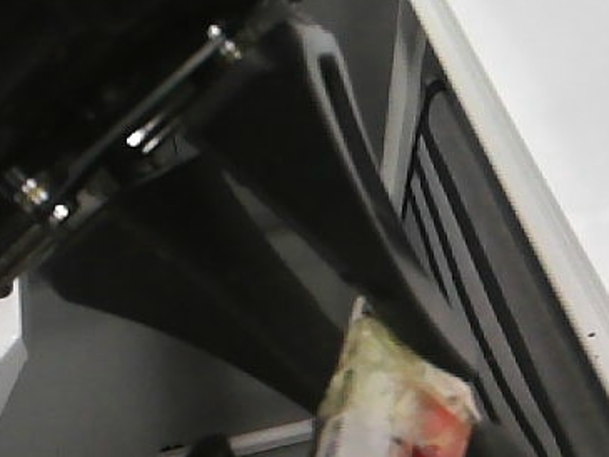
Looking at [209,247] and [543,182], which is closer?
[209,247]

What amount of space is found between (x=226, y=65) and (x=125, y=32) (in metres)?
0.016

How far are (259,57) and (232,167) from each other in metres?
0.019

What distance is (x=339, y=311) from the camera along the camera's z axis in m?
0.169

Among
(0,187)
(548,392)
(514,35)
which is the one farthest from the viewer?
(548,392)

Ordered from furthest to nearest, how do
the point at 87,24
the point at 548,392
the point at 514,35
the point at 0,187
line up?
the point at 548,392 > the point at 514,35 > the point at 0,187 > the point at 87,24

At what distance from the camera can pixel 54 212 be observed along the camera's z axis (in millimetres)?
139

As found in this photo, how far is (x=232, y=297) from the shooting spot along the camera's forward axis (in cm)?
14.6

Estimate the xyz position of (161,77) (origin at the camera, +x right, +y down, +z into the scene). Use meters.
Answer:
(-0.023, -0.024, 0.134)

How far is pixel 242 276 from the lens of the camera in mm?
149

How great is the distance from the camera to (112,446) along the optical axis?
125.2 centimetres

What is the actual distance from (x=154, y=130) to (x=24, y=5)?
0.029 metres

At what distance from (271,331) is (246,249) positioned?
1.7cm

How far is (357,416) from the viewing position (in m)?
0.115

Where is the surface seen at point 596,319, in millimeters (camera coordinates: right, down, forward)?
(121, 37, 330)

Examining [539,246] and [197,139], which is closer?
[197,139]

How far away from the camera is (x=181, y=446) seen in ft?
4.067

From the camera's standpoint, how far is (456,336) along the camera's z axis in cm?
14.7

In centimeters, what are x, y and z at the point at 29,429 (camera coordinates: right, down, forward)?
(-41.8, 30.7, 126.7)

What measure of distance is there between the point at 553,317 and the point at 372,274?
0.339m

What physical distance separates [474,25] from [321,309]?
1.024ft

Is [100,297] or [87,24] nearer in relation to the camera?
[87,24]

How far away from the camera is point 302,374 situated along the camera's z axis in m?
0.148
